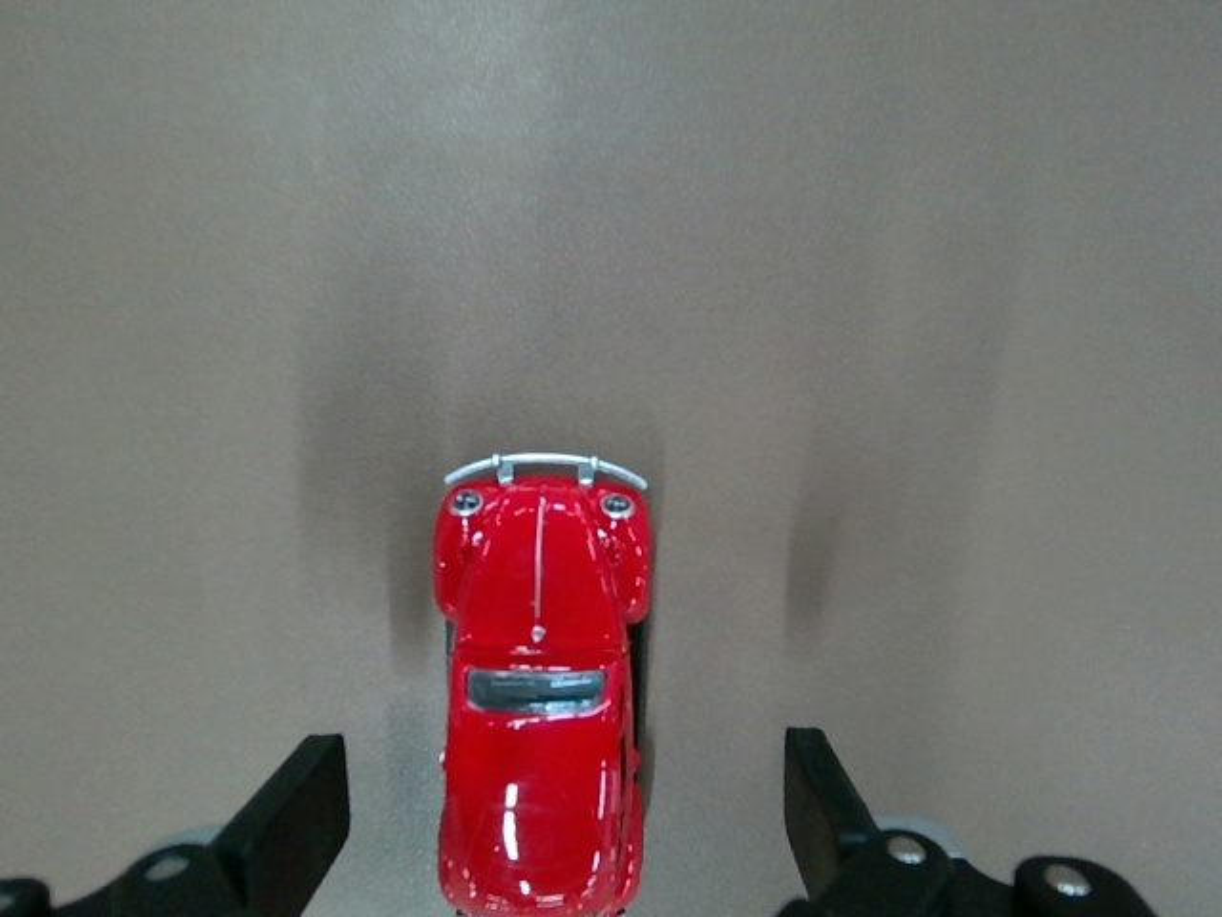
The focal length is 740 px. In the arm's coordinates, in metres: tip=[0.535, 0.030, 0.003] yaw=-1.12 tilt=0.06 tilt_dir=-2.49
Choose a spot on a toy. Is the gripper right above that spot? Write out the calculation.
Toy: pixel (543, 688)
Going straight down, the gripper lands at: (570, 746)
Gap right in the image ≈ -0.004 m
Gap up in the image ≈ 0.022 m
Image right, in the arm's axes = (cos(yaw), sin(yaw)) = (cos(-1.12), sin(-1.12)) = (0.436, -0.900)
Image up, in the arm's axes = (-sin(yaw), cos(yaw)) = (0.900, 0.436)
Move = gap right * image right + gap up * image up = -0.004 * (0.436, -0.900) + 0.022 * (0.900, 0.436) = (0.018, 0.013) m
Target = tip + move = (0.535, 0.030) + (0.018, 0.013) = (0.553, 0.043) m
Length of the move = sqrt(0.018^2 + 0.013^2) = 0.022 m
Lined up (within 0.02 m)? 0.022 >= 0.02, so no
